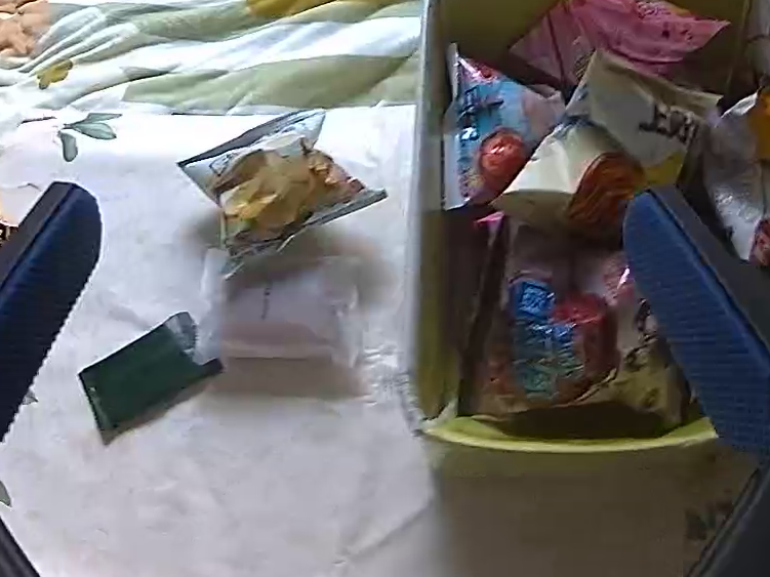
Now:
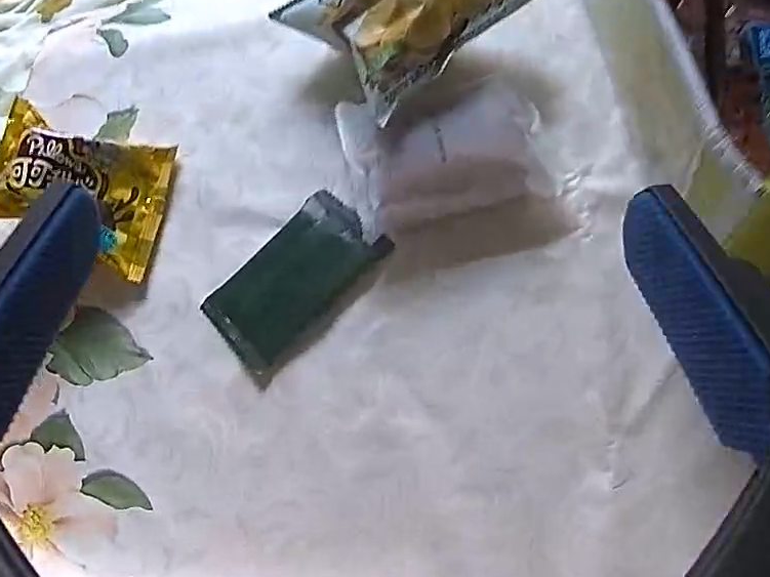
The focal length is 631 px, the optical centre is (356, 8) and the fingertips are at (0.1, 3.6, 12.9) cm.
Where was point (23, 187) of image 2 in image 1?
out of view
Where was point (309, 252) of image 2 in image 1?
[160, 356]
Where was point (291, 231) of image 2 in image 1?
[154, 337]
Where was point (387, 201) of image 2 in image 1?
[218, 336]
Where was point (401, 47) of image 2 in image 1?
[252, 224]
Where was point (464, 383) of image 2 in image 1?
[244, 484]
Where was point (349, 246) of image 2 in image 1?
[187, 361]
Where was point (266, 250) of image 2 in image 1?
[133, 345]
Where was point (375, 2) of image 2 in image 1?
[247, 180]
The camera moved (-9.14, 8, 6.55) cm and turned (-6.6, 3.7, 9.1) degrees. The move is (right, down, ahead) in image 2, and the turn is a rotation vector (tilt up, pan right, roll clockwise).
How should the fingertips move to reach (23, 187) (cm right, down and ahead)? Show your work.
Same point in image 1: out of view, so can't triangulate
Depth by eye: about 30.4 cm
Right of the camera: about -18.5 cm
Down from the camera: about 9.9 cm
Offset = (right, down, depth) - fingertips = (-18.5, 9.9, 30.4) - (0.1, 3.6, 12.9) = (-18.6, 6.3, 17.5) cm
Between the fingers? no
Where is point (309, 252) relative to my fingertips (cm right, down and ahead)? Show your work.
Same point in image 1: (160, 356)
Lens distortion: too large to triangulate
Depth by eye: about 29.6 cm
Right of the camera: about -2.3 cm
Down from the camera: about 12.1 cm
Offset = (right, down, depth) - fingertips = (-2.3, 12.1, 29.6) - (0.1, 3.6, 12.9) = (-2.4, 8.5, 16.7) cm
Between the fingers? no
